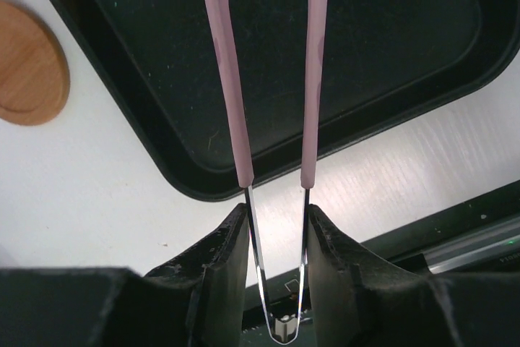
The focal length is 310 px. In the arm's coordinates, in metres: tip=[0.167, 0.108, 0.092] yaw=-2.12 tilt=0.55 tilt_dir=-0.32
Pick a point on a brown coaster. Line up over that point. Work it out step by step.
Brown coaster: pixel (21, 71)
Spot straight below the gripper: (291, 166)
Error right in the image ≈ -0.207 m
Error up in the image ≈ 0.056 m
Image right, in the arm's axes = (cos(yaw), sin(yaw)) = (cos(-2.12), sin(-2.12)) = (-0.522, -0.853)
Image up, in the arm's axes = (-sin(yaw), cos(yaw)) = (0.853, -0.522)
Move = error right × image right + error up × image up = -0.207 × (-0.522, -0.853) + 0.056 × (0.853, -0.522) = (0.156, 0.147) m
New position = tip + move = (0.167, 0.108) + (0.156, 0.147) = (0.323, 0.255) m
Distance to move = √(0.156² + 0.147²) = 0.214 m
Lined up before moving (within 0.02 m)? 0.214 ≥ 0.02, so no
